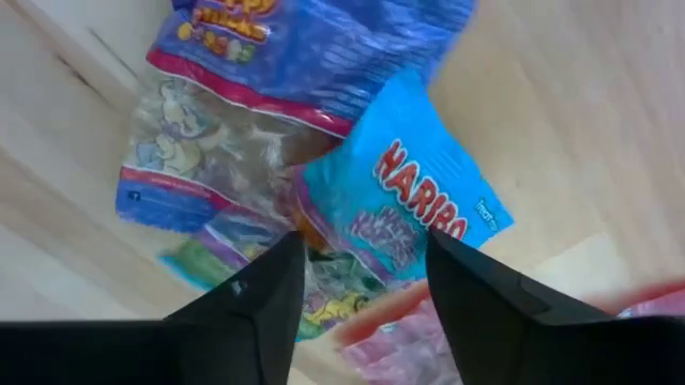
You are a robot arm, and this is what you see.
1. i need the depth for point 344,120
9.4 cm
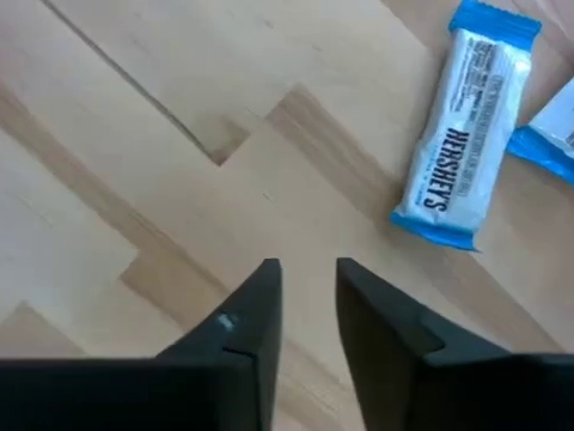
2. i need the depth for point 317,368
15.9 cm
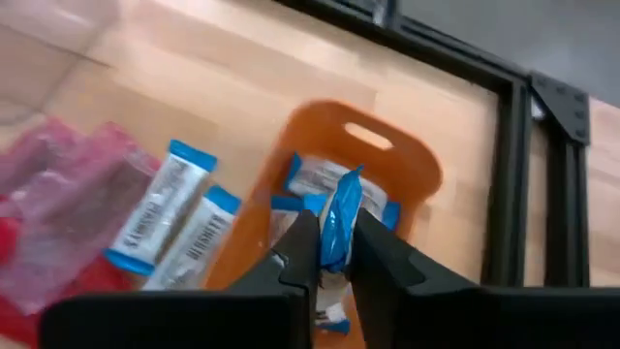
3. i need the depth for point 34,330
17.8 cm
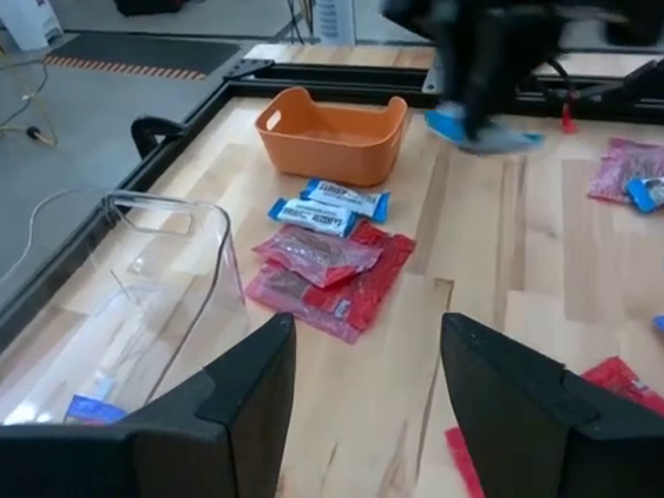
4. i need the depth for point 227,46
309.0 cm
